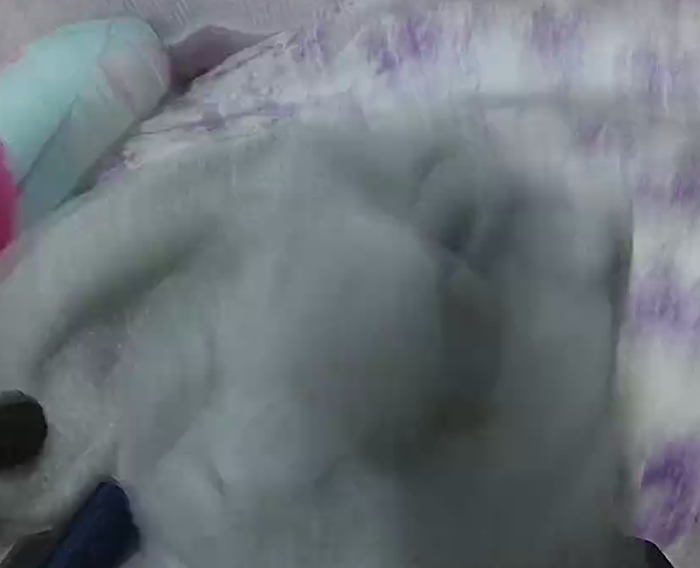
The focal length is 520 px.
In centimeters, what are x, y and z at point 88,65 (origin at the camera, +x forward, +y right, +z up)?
(42.6, -25.0, 21.9)

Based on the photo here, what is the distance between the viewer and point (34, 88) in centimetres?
39.0

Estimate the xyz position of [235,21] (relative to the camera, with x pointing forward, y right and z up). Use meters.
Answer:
(0.460, -0.111, 0.263)

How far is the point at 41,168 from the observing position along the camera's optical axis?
34.4cm

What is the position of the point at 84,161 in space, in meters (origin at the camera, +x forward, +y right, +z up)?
(0.383, -0.218, 0.107)

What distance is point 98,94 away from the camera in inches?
16.13

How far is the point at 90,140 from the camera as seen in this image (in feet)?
1.280

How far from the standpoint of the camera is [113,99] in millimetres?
418

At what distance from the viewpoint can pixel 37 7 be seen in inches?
17.82

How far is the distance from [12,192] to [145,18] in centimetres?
25.9

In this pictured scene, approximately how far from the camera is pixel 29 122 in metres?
0.355

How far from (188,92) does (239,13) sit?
0.099 metres

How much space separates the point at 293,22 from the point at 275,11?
0.021m

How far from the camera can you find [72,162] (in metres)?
0.371

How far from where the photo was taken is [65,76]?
1.338ft
